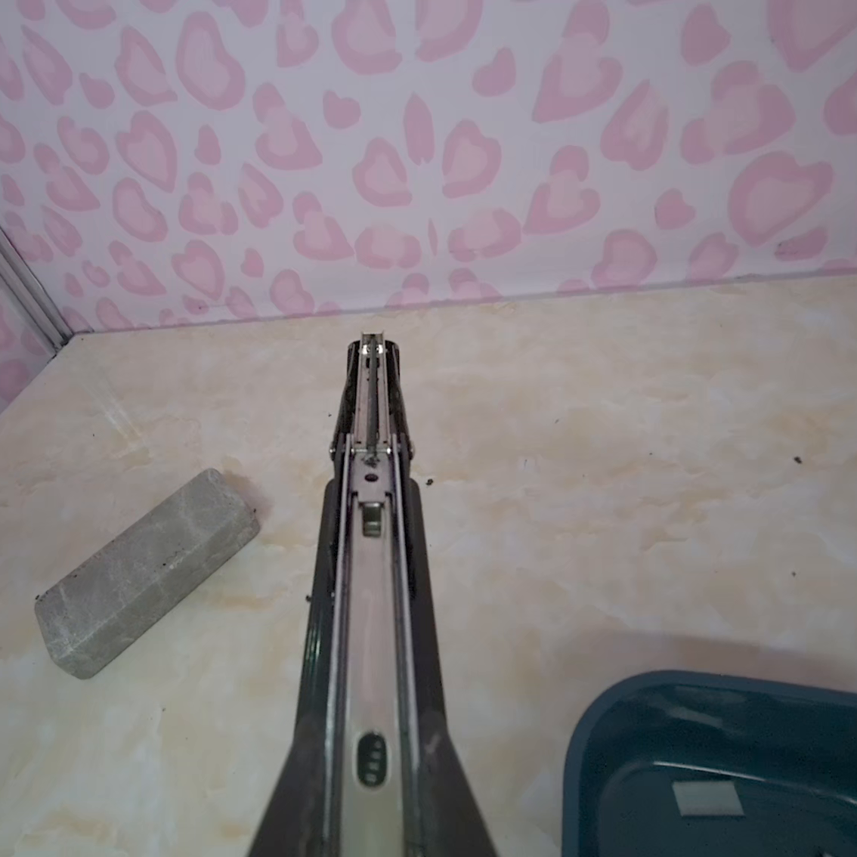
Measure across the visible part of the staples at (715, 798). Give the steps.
Physical size ≈ 2.7 cm
Edge pixels: (676, 798), (738, 798)
Size in pixels = 738 - 676 = 62 px
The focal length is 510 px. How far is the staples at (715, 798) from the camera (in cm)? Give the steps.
Distance = focal length · physical size / size in pixels = 510 · 2.7 / 62 = 22.2 cm
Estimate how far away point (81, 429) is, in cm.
57.8
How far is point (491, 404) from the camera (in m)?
0.441
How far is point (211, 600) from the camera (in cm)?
37.9
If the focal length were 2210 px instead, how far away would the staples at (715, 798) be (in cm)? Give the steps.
Distance = focal length · physical size / size in pixels = 2210 · 2.7 / 62 = 96.2 cm
